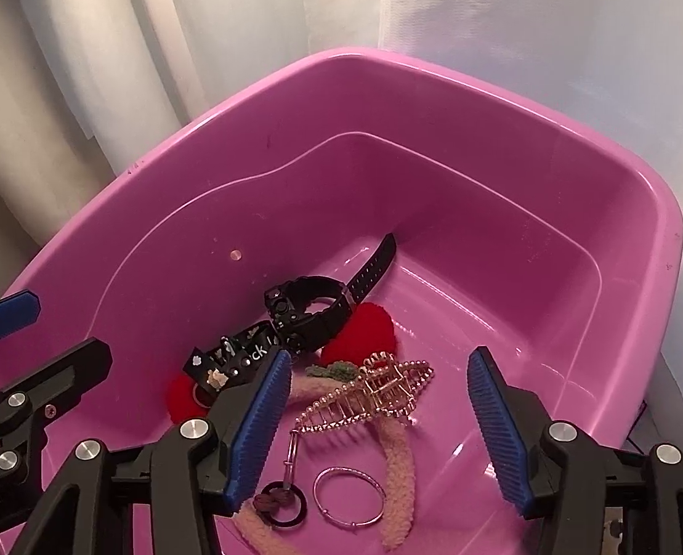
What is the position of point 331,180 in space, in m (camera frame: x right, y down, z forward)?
(-0.009, -0.077, 0.295)

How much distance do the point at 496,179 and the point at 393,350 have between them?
146 millimetres

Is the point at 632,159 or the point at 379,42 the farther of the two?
the point at 379,42

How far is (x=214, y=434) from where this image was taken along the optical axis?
79 mm

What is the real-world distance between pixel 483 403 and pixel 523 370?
204 millimetres

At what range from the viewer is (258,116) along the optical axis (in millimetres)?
224

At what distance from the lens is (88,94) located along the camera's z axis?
0.904 feet

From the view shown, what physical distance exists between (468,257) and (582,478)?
23.9 cm

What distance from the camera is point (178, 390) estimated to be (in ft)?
0.909

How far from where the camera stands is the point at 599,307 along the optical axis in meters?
0.164

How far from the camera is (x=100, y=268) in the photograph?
0.197 meters

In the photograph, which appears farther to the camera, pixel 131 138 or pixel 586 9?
pixel 131 138

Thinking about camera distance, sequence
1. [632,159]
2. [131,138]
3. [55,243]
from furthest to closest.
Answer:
[131,138] > [55,243] > [632,159]

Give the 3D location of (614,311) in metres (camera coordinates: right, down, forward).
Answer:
(0.116, 0.015, 0.130)

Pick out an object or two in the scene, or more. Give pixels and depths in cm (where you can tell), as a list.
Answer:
- fuzzy pink headband [399,477]: 22.9 cm
- pink plastic tub [648,194]: 13.1 cm
- small dark ring [279,505]

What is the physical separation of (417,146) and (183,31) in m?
0.282

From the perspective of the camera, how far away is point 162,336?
0.258 metres

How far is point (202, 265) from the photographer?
25.6cm
